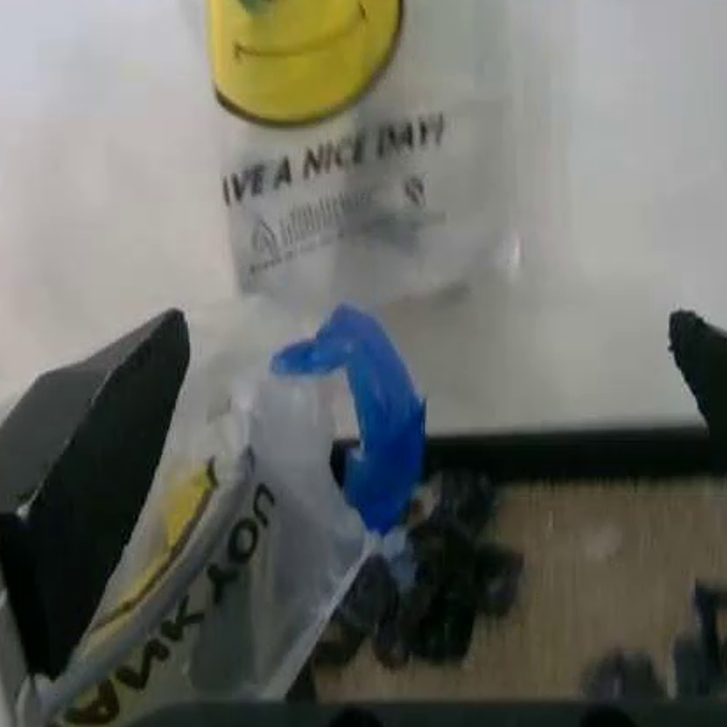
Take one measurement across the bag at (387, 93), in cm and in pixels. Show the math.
Actual size ≈ 21.5 cm
Opposite edges: (218, 100), (505, 89)
Size in pixels = √((505 - 218)² + (100 - 89)²) = 287 px
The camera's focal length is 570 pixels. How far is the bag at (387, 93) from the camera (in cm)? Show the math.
Depth = focal length · actual size / size in pixels = 570 · 21.5 / 287 = 42.7 cm
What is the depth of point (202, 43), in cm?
49.9
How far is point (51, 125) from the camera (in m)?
0.573
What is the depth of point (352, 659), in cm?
50.8
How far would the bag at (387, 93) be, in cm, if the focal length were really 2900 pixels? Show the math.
Depth = focal length · actual size / size in pixels = 2900 · 21.5 / 287 = 217.2 cm
